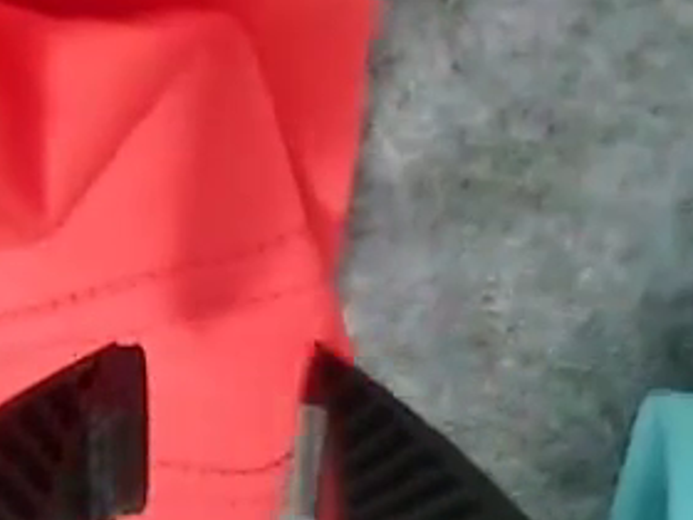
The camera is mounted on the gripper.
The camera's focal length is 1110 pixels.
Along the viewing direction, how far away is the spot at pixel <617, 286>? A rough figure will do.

14 cm.

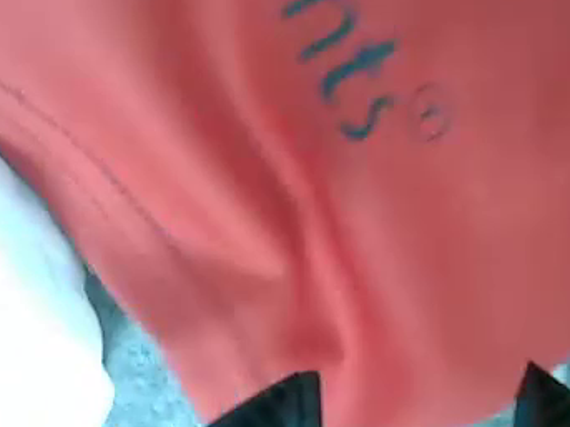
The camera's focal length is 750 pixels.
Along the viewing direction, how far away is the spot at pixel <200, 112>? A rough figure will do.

17 cm.

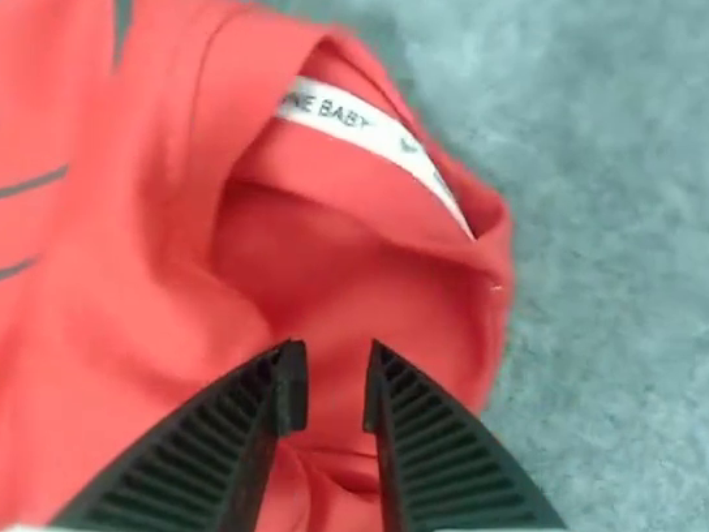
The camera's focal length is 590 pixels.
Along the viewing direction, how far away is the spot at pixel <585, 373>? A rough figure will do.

17 cm.

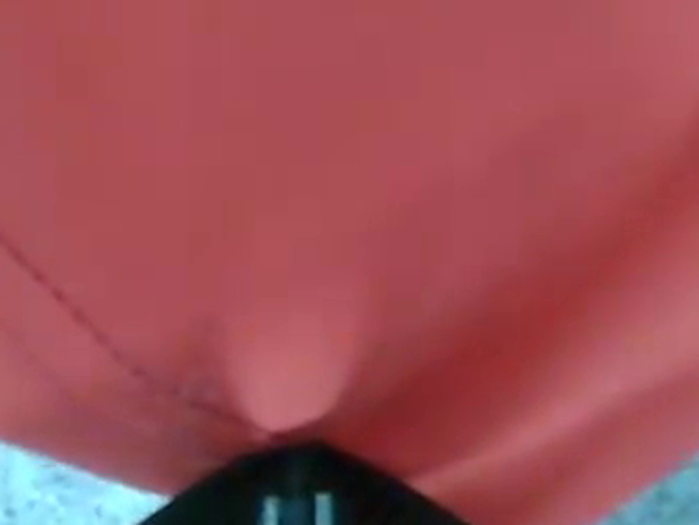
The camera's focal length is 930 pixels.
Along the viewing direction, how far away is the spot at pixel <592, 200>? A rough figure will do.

11 cm.

